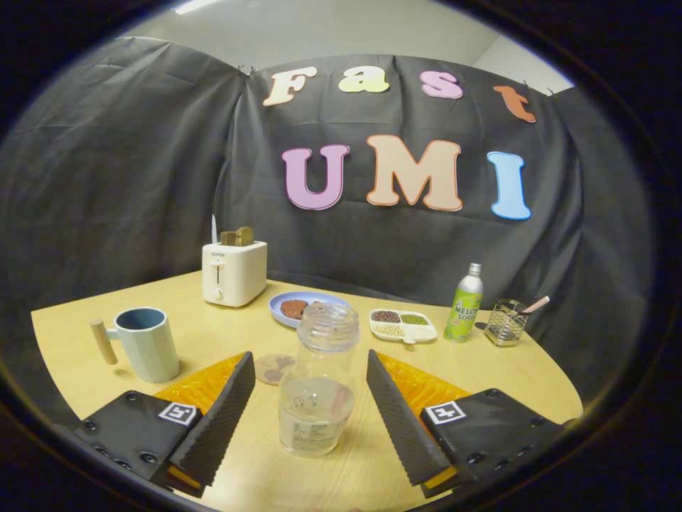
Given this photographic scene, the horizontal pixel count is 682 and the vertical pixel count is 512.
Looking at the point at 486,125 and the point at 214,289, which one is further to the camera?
the point at 486,125

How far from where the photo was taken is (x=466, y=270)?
28.52 inches

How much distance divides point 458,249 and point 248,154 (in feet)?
3.493

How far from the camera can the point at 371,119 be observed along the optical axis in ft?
2.537

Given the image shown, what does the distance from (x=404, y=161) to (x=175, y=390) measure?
88.3cm

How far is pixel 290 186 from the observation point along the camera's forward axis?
954 mm

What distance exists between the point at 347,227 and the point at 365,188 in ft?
0.603

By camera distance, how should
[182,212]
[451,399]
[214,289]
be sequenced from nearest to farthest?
[451,399], [214,289], [182,212]

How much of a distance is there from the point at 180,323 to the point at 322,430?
44.1 cm

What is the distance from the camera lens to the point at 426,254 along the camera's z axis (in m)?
0.775

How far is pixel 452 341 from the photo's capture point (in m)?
0.429

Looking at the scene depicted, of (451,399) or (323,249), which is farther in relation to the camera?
(323,249)

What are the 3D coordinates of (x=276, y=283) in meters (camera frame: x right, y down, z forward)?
(-0.217, 0.106, 0.762)

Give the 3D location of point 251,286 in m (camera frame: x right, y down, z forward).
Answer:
(-0.233, 0.090, 0.574)

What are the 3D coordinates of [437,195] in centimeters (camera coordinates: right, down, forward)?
(33.8, -23.8, 73.2)

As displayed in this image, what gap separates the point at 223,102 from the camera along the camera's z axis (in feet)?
2.937

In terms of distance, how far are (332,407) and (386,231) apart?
2.467 feet

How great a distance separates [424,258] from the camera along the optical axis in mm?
780

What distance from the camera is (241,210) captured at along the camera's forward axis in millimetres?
1050

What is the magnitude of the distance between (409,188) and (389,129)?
289 mm

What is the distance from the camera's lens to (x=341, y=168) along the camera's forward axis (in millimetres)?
854

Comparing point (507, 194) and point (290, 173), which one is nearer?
point (507, 194)

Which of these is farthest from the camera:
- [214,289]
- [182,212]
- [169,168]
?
[182,212]
